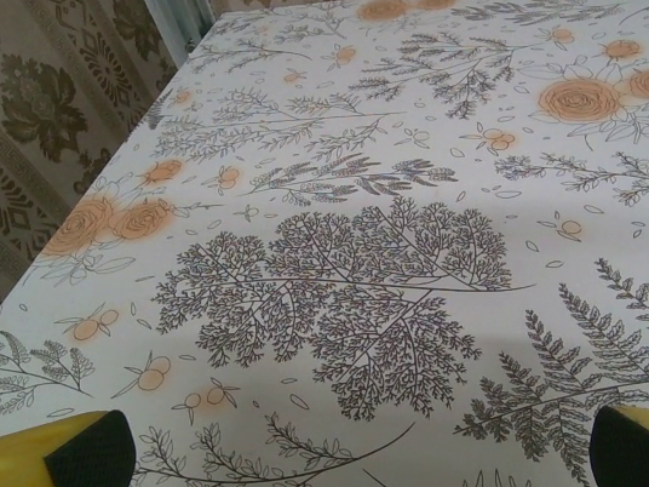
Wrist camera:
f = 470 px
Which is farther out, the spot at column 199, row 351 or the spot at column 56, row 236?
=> The spot at column 56, row 236.
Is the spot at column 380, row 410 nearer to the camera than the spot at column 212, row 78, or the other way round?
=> The spot at column 380, row 410.
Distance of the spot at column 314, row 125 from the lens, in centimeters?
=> 28.3 centimetres.
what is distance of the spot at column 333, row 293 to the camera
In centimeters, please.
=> 19.8 centimetres.
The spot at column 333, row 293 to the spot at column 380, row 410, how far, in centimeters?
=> 5.5 centimetres.
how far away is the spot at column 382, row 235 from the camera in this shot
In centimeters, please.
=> 21.4 centimetres.
